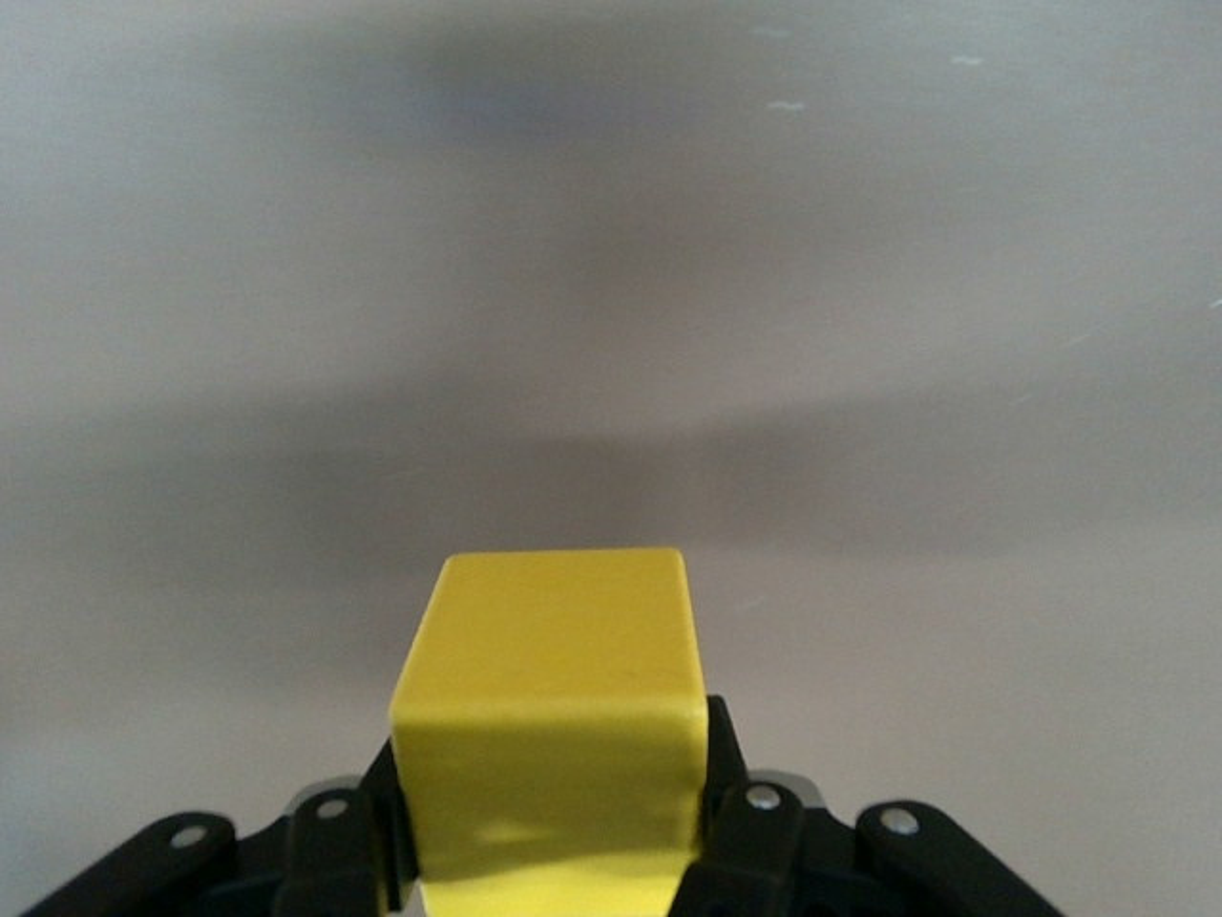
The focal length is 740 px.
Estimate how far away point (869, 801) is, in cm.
30.1
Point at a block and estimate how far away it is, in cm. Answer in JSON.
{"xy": [548, 711], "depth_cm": 11.3}
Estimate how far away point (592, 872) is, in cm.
12.2
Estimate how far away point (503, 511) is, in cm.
24.9
